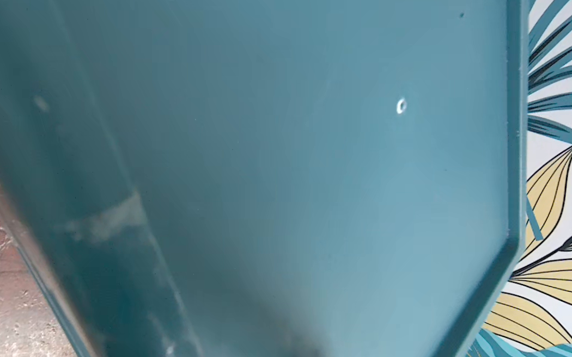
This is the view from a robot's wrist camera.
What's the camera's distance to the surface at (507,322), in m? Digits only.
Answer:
0.64
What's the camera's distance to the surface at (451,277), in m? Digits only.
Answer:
0.16
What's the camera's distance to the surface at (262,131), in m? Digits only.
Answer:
0.07
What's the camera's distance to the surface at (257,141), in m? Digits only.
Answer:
0.07
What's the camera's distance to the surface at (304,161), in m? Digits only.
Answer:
0.09
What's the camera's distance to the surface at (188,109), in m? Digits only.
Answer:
0.06
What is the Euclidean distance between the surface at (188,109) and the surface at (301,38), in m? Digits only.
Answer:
0.03
